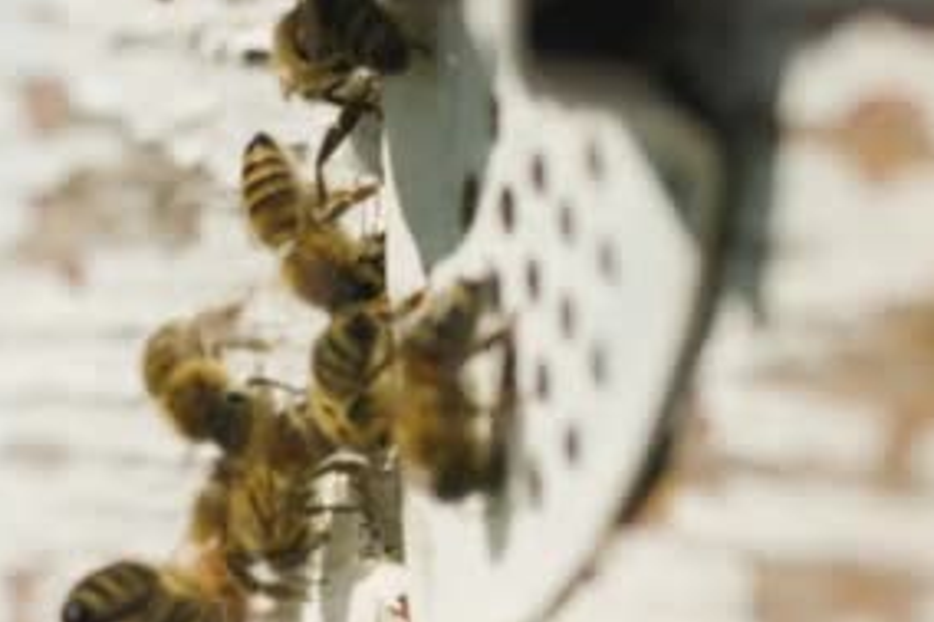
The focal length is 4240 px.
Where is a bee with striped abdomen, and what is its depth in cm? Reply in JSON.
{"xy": [445, 396], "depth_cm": 28.3}
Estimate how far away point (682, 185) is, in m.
0.25
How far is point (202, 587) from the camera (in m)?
0.34
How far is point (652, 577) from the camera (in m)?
0.26
